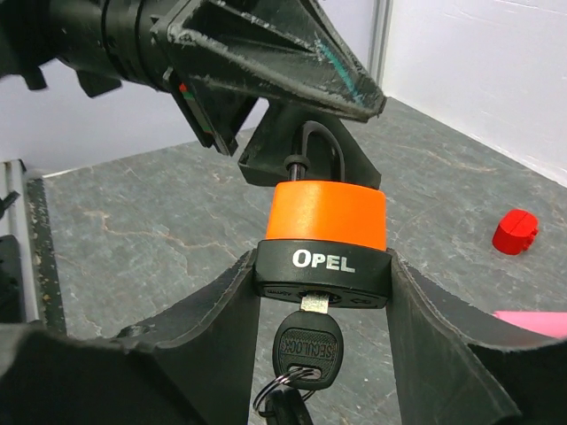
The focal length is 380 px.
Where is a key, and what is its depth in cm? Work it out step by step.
Pixel: (306, 345)
Endpoints: (308, 295), (308, 390)
Span in the image = 390 - 295 = 95 px
True span: about 2.9 cm
Distance = focal length * true span / span in the image = 380 * 2.9 / 95 = 11.6 cm
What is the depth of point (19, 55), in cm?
20.3
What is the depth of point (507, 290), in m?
0.439
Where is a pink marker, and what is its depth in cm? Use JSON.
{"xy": [555, 325], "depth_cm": 36.7}
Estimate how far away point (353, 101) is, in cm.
14.0
